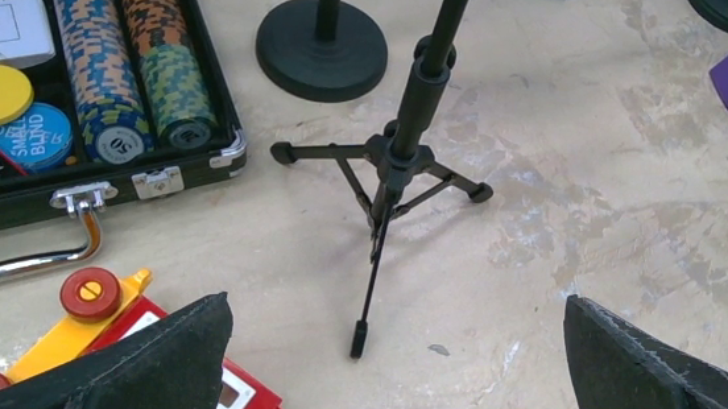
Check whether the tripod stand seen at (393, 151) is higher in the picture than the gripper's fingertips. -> Yes.
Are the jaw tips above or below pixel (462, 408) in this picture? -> The jaw tips appear above pixel (462, 408) in the picture.
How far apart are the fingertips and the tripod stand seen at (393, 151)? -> About 7.3 inches from the tripod stand seen at (393, 151).
